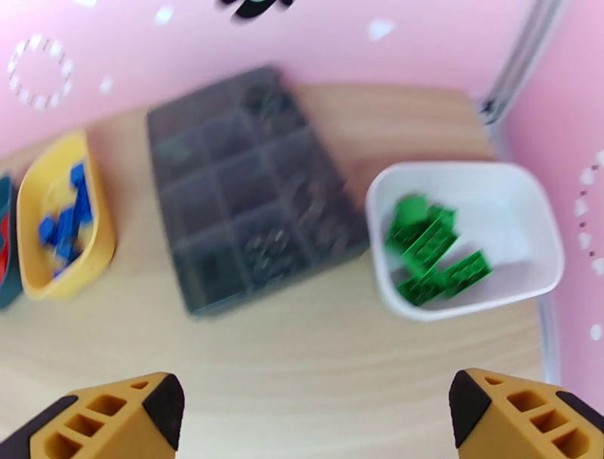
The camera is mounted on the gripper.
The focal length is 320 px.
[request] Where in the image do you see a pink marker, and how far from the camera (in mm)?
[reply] can't see any pink marker
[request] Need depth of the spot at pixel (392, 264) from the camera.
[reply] approximately 352 mm
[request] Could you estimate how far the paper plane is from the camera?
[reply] can't see any paper plane
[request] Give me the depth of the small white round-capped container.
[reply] not found
